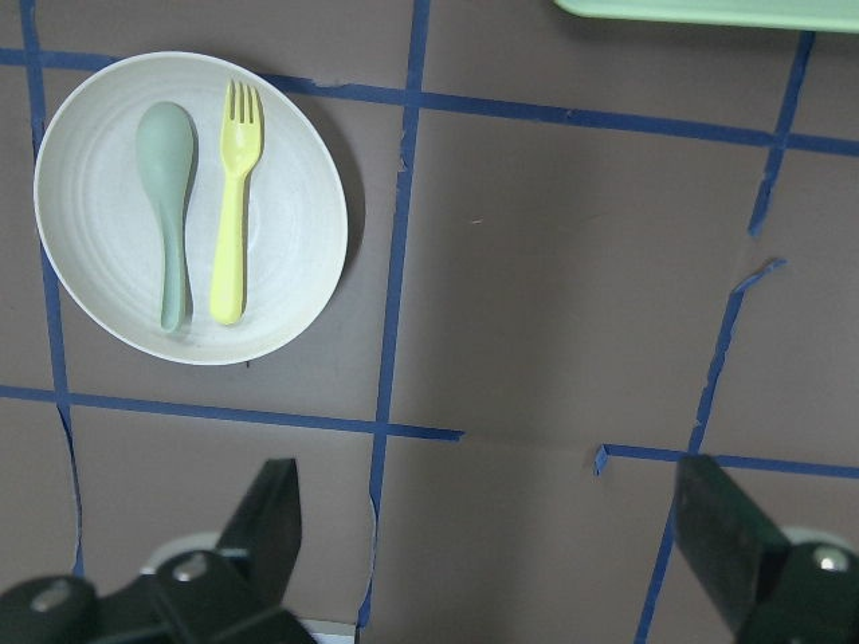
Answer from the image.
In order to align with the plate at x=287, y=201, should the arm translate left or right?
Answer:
Left
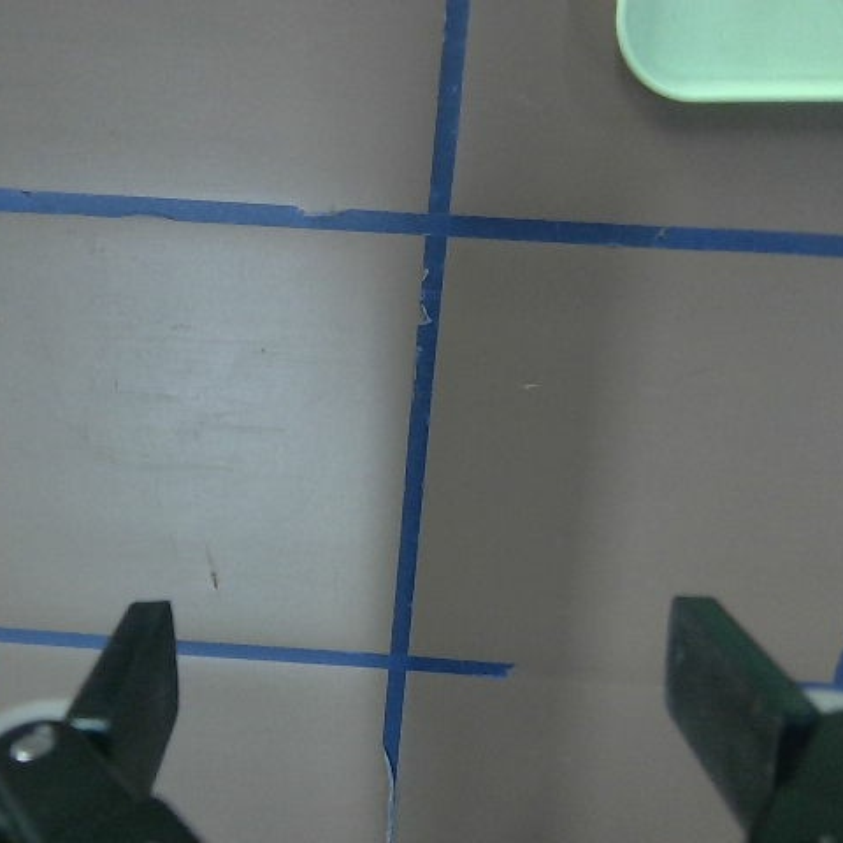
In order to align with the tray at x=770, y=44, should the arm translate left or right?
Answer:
Right
